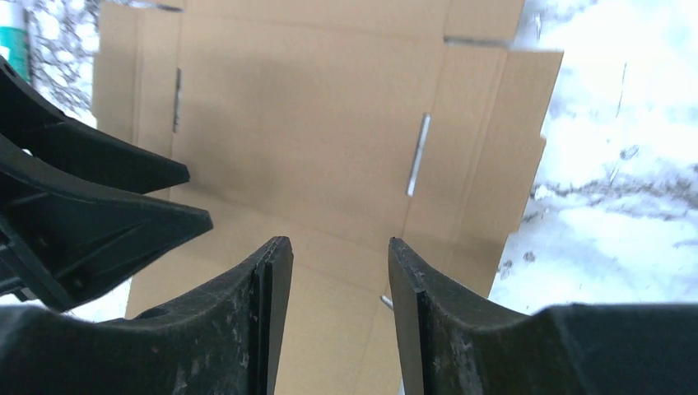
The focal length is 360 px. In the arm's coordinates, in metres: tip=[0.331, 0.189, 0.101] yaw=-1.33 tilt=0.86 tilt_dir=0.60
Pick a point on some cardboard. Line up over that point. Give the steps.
Cardboard: at (299, 86)
Where the gripper would land: (394, 218)
Error right in the image ≈ -0.065 m
Error up in the image ≈ 0.088 m
Image right, in the arm's axes = (cos(yaw), sin(yaw)) = (cos(-1.33), sin(-1.33)) = (0.238, -0.971)
Image up, in the arm's axes = (-sin(yaw), cos(yaw)) = (0.971, 0.238)
Move = error right × image right + error up × image up = -0.065 × (0.238, -0.971) + 0.088 × (0.971, 0.238) = (0.070, 0.084) m
Target = tip + move = (0.331, 0.189) + (0.070, 0.084) = (0.401, 0.273) m
Length of the move = √(0.070² + 0.084²) = 0.109 m
Lined up before the move (within 0.02 m)? 0.109 ≥ 0.02, so no
